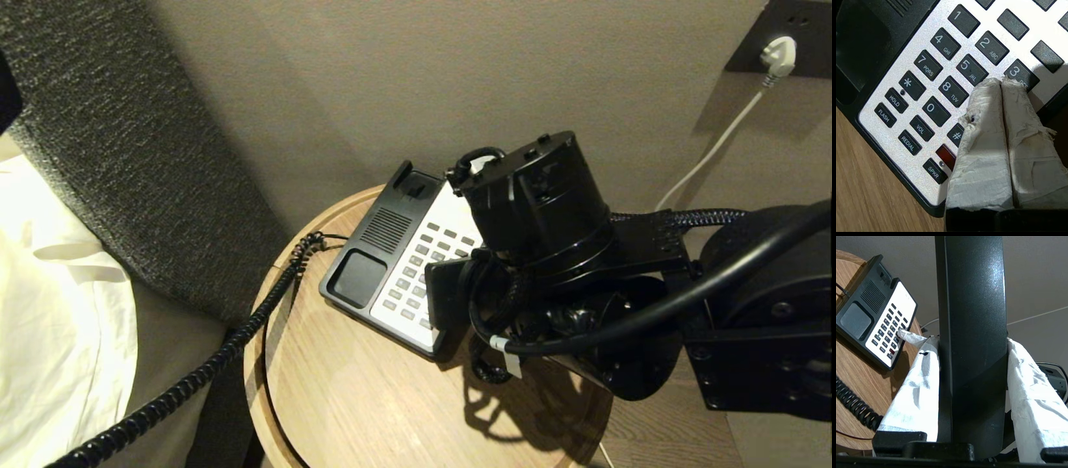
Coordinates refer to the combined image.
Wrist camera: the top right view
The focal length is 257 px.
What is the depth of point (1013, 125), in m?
0.093
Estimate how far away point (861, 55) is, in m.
0.170
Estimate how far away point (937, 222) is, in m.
0.189
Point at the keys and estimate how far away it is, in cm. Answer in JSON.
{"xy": [960, 65], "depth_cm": 13.4}
